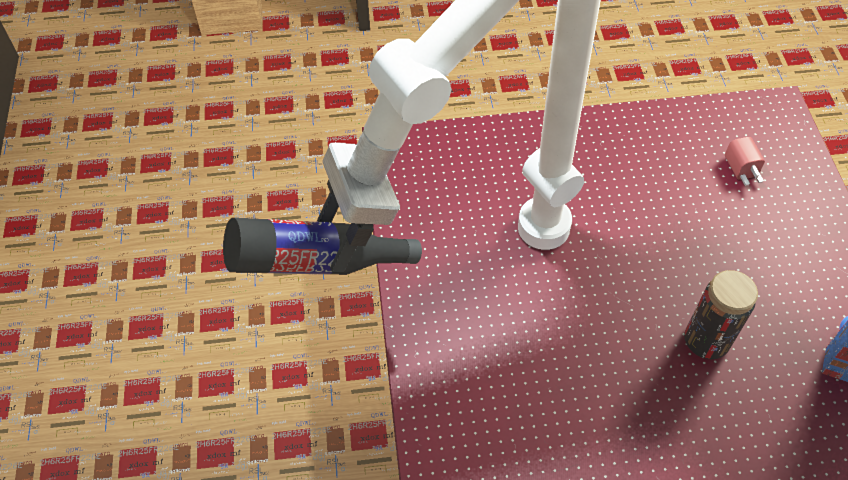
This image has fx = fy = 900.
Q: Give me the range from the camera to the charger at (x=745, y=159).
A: 1.34 metres
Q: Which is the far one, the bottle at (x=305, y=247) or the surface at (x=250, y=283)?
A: the surface at (x=250, y=283)
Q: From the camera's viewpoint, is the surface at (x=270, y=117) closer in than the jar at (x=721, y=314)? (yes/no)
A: no
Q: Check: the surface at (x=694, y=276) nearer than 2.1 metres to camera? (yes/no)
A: yes
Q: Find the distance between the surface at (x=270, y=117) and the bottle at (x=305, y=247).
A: 1.40 metres
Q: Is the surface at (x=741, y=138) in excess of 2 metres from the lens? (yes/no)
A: no
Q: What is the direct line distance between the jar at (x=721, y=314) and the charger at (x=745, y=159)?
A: 0.33 metres
